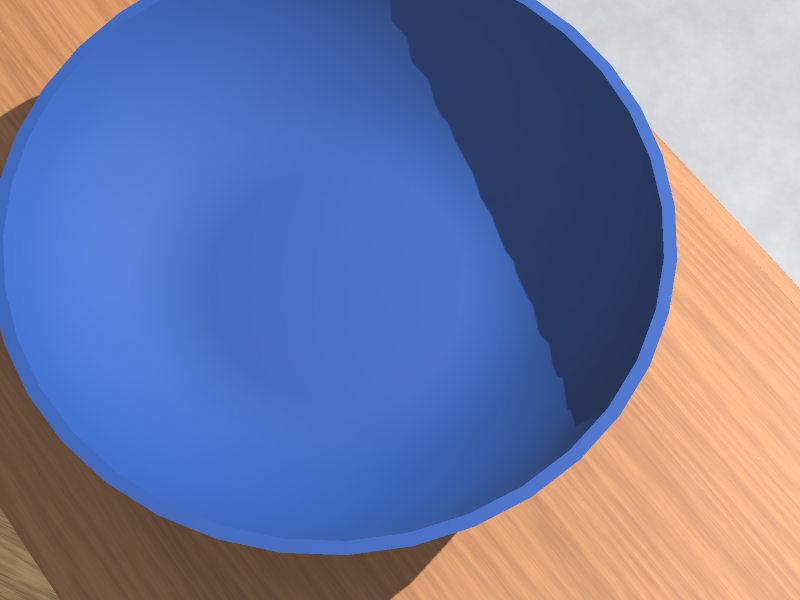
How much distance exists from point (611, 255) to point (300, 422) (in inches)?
3.28

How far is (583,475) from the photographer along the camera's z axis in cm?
36.7

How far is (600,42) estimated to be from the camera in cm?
193.6

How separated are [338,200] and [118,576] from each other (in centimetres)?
10.7

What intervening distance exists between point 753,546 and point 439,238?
0.11 m

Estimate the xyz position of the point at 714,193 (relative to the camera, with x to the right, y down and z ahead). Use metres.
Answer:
(0.372, -0.126, 1.847)

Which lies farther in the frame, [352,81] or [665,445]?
[352,81]

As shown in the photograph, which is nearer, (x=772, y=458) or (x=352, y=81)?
(x=772, y=458)

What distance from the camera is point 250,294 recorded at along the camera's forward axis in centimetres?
38.2

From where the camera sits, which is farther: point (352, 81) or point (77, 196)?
point (352, 81)

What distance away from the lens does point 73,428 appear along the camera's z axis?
1.099 feet

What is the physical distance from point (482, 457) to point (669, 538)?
0.05 meters

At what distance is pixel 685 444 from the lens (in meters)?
0.37

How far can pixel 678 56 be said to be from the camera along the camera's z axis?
6.324 feet

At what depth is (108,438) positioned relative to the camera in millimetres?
344

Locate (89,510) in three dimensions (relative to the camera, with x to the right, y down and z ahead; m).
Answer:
(-0.072, 0.049, 0.363)

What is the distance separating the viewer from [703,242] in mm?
393

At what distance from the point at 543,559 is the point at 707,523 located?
3.9 centimetres

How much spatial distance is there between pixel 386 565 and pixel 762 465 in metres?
0.09

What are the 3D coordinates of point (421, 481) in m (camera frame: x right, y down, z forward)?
(0.005, 0.041, 0.352)

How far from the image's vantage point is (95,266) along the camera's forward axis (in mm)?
374
